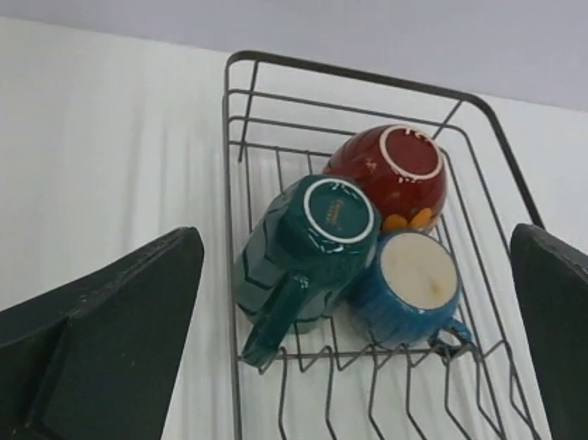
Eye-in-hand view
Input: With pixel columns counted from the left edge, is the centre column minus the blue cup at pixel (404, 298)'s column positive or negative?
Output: Negative
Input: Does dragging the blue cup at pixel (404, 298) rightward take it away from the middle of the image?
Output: Yes
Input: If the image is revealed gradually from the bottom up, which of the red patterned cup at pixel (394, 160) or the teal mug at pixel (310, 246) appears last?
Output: The red patterned cup
